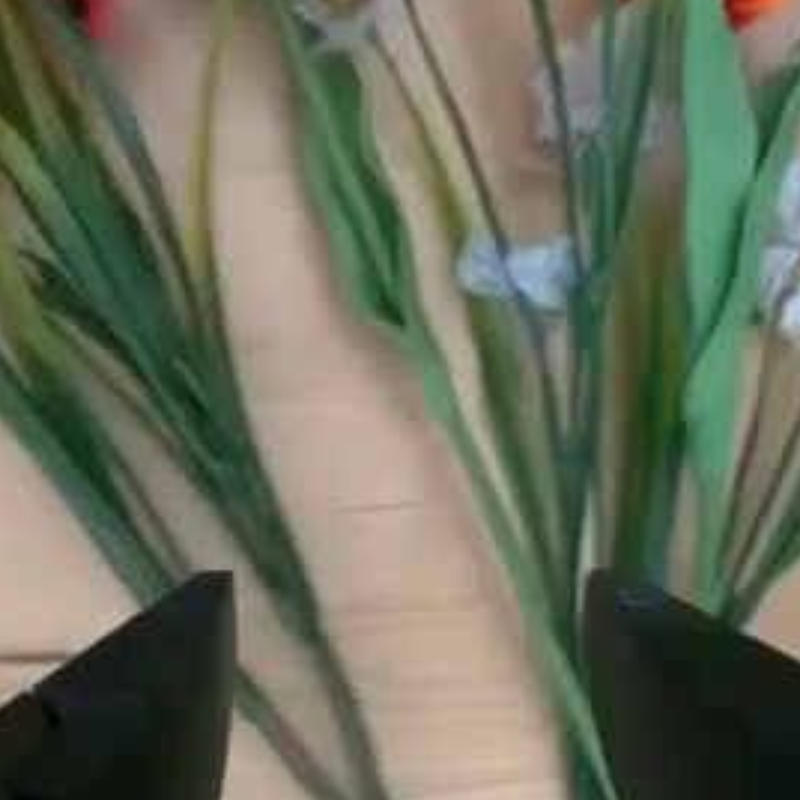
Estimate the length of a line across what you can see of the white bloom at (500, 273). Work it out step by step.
Actual size ≈ 2.4 cm
Endpoints: (458, 273), (574, 273)
Size in the image = 574 - 458 = 116 px
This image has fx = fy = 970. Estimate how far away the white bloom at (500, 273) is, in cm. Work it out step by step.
Depth = focal length · actual size / size in the image = 970 · 2.4 / 116 = 20.1 cm
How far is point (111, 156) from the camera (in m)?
0.20
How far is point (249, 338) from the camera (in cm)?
20.5
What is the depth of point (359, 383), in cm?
21.0
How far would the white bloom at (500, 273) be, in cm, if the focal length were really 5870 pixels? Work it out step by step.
Depth = focal length · actual size / size in the image = 5870 · 2.4 / 116 = 121.4 cm
